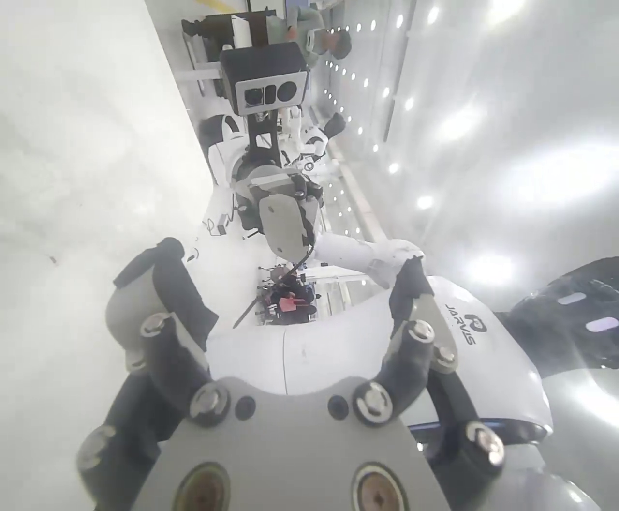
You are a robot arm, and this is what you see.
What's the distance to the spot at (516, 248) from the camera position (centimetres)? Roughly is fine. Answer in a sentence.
Its depth is about 313 cm.
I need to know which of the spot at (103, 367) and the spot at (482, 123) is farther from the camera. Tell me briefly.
The spot at (482, 123), by depth.
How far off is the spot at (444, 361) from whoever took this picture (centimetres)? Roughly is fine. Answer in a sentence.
It's roughly 8 cm from the lens.
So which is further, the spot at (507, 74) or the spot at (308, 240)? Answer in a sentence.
The spot at (507, 74) is the more distant one.
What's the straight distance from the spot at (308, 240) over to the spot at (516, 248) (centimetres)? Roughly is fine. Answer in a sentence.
My estimate is 435 cm.
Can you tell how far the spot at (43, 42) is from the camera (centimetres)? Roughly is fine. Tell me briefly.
Looks like 24 cm.
